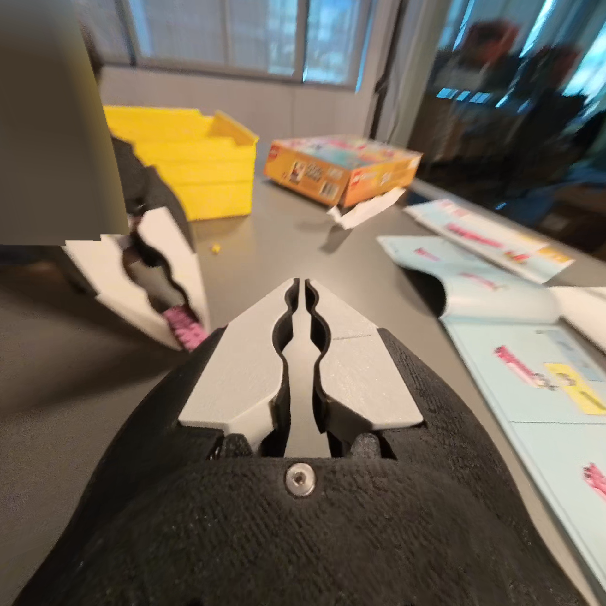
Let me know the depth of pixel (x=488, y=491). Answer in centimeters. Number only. 5.2
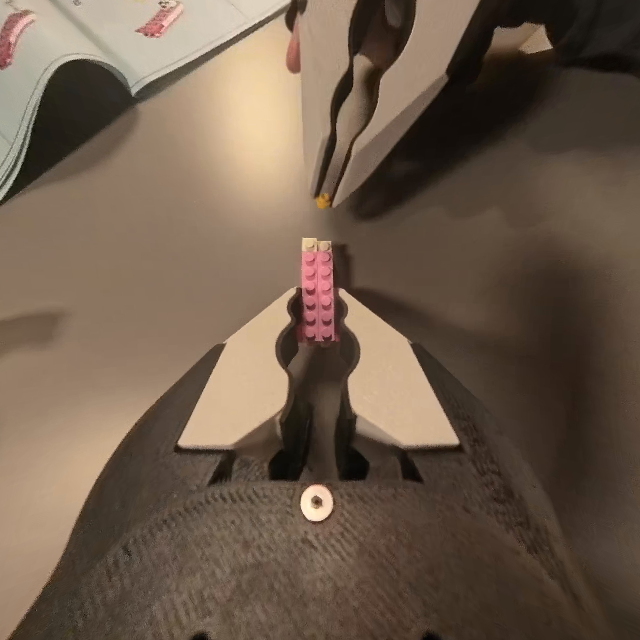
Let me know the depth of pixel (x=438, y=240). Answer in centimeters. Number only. 16.2
